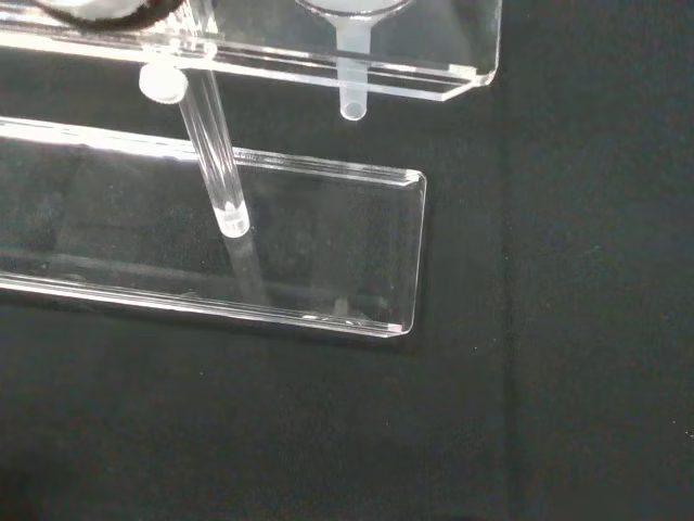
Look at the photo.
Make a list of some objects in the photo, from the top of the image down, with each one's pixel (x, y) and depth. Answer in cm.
white round cap: [164, 84]; 20.7 cm
clear test tube: [196, 96]; 24.4 cm
clear acrylic rack: [203, 224]; 35.9 cm

